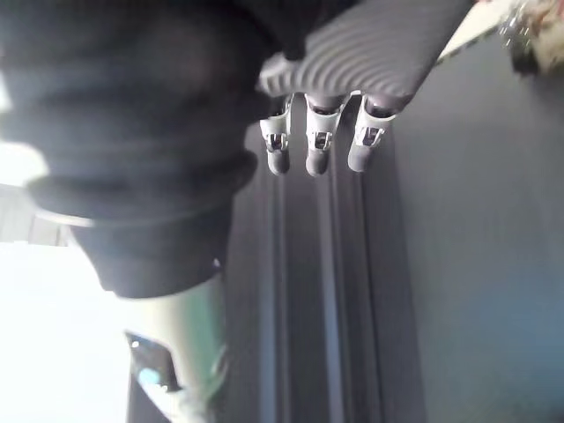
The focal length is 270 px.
Prompt: Which object has the greater depth, the surface at (189,359) or the surface at (89,141)?
Response: The surface at (189,359).

Prompt: Estimate how far the surface at (89,141) lies from the surface at (209,300) in the physical scene.
Response: Roughly 5.7 cm.

Prompt: What's the range from the camera to the surface at (119,232)?
Response: Roughly 6.8 cm.

Prompt: How far away from the viewer does the surface at (209,300) sit?
Response: Roughly 8.9 cm.

Prompt: how far the surface at (364,32) from the surface at (189,359)
Response: Roughly 11.6 cm.

